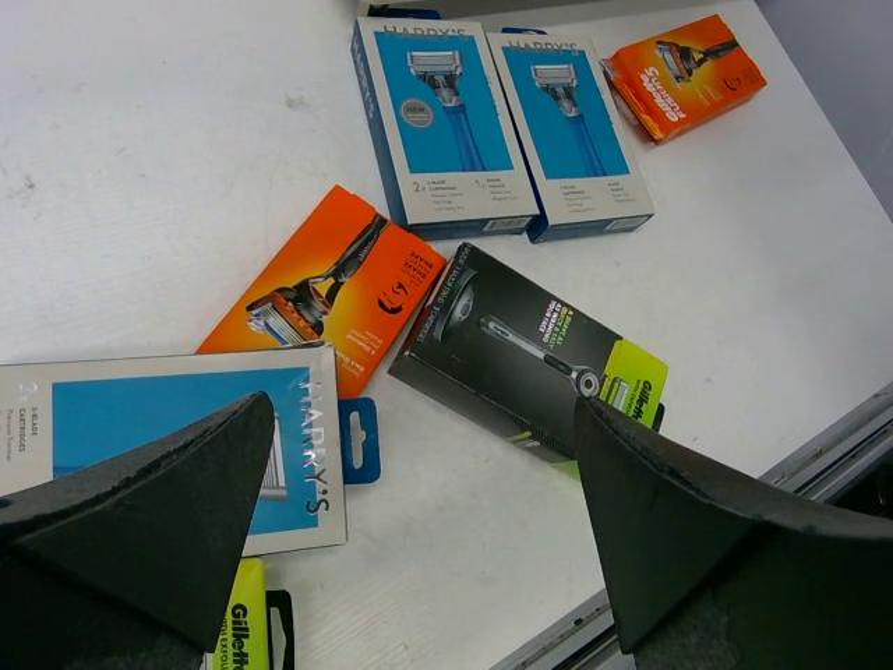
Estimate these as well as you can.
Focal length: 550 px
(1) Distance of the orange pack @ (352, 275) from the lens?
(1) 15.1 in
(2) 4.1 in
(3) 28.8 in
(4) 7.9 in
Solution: 1
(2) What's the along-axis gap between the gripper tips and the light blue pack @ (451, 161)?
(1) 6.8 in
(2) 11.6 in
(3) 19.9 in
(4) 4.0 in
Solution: 2
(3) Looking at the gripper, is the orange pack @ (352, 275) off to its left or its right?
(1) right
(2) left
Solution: 2
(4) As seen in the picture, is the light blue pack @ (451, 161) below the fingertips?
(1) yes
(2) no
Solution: 2
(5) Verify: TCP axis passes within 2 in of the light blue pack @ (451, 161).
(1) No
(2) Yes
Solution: 1
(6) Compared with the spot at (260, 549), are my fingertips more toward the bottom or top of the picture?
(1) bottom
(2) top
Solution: 2
